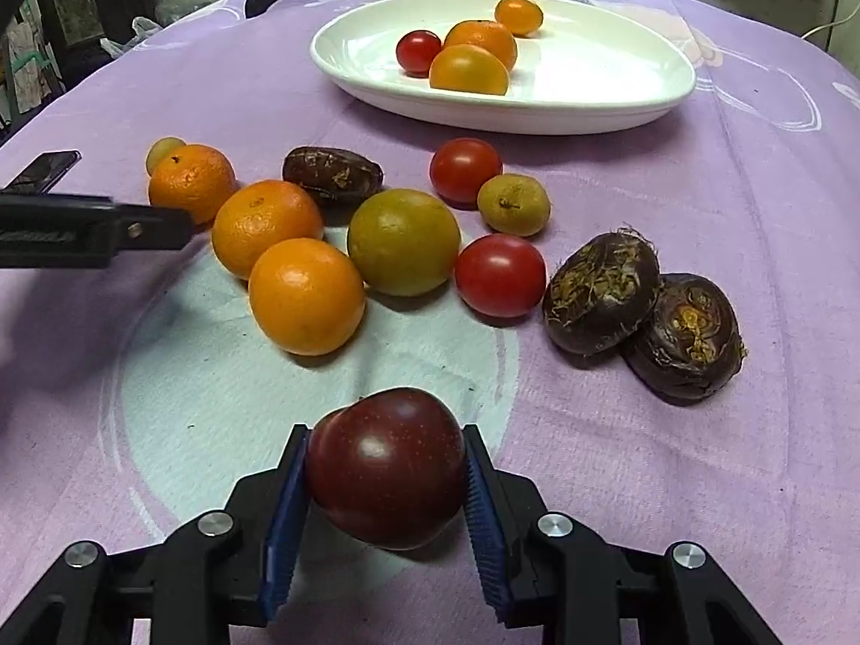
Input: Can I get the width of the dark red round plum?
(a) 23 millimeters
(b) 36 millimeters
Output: b
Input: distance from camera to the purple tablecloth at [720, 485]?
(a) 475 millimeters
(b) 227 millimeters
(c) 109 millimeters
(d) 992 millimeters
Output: c
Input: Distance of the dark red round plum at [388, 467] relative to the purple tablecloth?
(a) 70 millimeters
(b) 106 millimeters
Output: b
